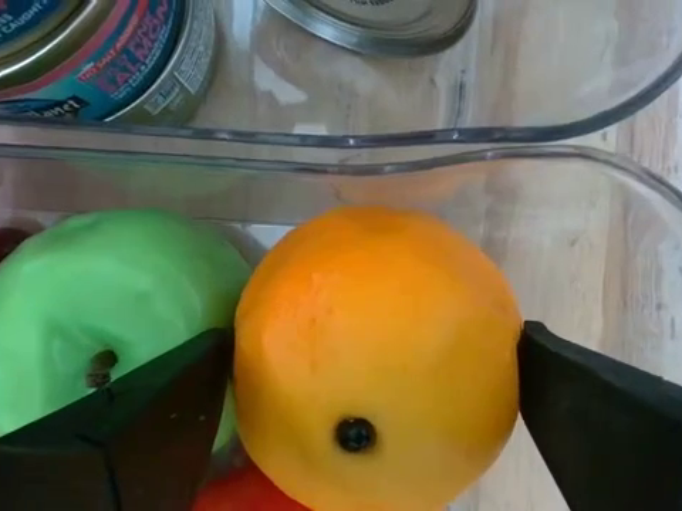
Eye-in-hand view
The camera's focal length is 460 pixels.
Operator: Determine whether the spot at (664,473) is positioned farther from the camera than the orange at (378,354).
Robot: No.
Operator: Determine whether the green apple at (98,320) is positioned farther from the camera than the spot at (524,433).
Robot: No.
Operator: Determine whether the spot at (220,95) is positioned farther from the camera than the spot at (84,61).
Robot: Yes.
Operator: Determine whether the spot at (88,110) is positioned farther from the camera than the spot at (422,176).
Robot: No.
Operator: The orange at (378,354) is how far from the green apple at (98,320)? Report lengths in centimetres.
Robot: ~6.4 cm.
Operator: need distance the spot at (88,110) to the spot at (664,473)
Report lengths in centimetres.
Robot: ~14.7 cm.
Operator: What's the camera's distance to the spot at (6,129)? Report lengths in centimetres.
Robot: ~17.4 cm.
Operator: Say how far the spot at (524,433) is from the spot at (422,176). Report lengths in centimetres.
Robot: ~10.7 cm.
